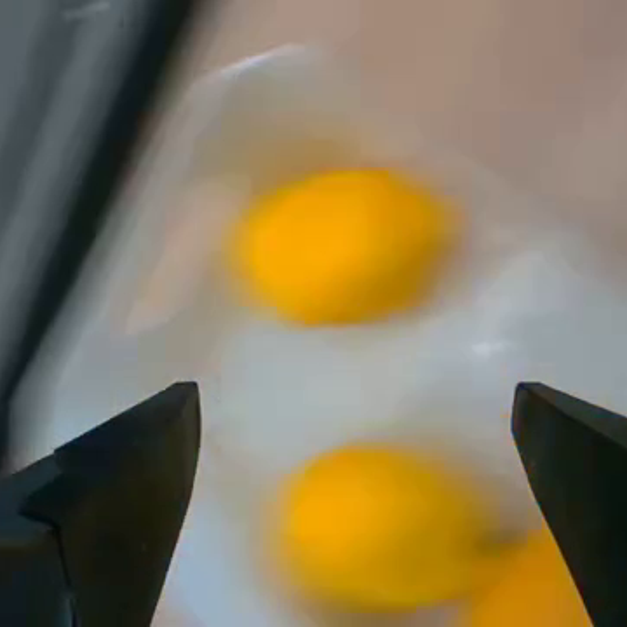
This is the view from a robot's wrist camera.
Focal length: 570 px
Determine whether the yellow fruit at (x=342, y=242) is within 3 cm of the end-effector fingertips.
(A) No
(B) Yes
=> (A)
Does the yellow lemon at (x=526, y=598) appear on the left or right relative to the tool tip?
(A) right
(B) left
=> (A)
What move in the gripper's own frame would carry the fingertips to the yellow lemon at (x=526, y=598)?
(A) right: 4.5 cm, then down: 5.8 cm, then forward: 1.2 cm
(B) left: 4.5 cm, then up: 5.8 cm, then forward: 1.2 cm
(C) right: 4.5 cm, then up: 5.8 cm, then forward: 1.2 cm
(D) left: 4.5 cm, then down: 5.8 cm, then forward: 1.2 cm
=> (A)
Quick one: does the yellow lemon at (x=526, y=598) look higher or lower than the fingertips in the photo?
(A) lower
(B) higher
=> (A)
